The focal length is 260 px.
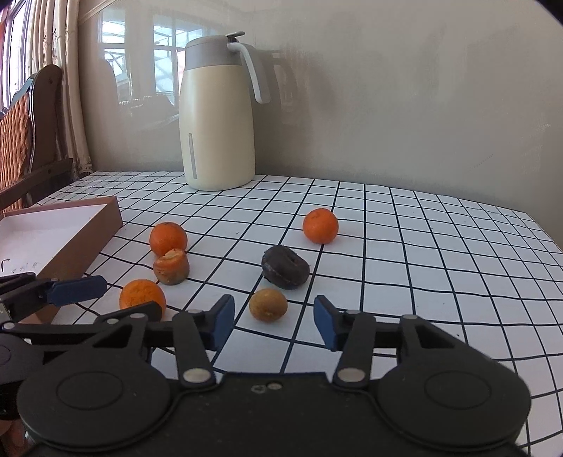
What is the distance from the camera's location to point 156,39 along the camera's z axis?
44.9 centimetres

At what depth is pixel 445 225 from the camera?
1.053 feet

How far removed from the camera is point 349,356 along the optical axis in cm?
6.5

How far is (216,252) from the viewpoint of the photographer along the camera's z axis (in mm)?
283

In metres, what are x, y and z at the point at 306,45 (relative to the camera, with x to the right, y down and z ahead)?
(0.058, -0.360, 0.390)

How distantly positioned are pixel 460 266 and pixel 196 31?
64.1 cm

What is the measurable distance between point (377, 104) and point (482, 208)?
27.6 centimetres

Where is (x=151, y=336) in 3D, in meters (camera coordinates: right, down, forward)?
(-0.043, 0.034, 0.080)

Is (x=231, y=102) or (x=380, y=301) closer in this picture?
(x=380, y=301)

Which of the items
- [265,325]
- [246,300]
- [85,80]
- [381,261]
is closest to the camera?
[265,325]

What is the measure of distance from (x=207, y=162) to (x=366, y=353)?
40.4cm

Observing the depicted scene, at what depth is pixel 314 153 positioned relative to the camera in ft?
1.613

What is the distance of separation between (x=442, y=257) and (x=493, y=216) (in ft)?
0.736

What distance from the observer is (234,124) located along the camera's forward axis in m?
0.395

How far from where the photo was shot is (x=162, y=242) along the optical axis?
0.258m

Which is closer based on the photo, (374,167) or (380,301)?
(380,301)

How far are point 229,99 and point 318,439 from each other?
432mm

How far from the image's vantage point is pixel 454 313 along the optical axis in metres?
0.187

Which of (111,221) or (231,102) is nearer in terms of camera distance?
(111,221)

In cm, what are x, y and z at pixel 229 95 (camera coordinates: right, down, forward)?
(-7.2, -22.9, 37.1)

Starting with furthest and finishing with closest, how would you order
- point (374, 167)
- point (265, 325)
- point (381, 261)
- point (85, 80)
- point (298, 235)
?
1. point (85, 80)
2. point (374, 167)
3. point (298, 235)
4. point (381, 261)
5. point (265, 325)

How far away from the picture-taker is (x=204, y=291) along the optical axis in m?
0.228

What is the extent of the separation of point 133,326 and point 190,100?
1.321ft
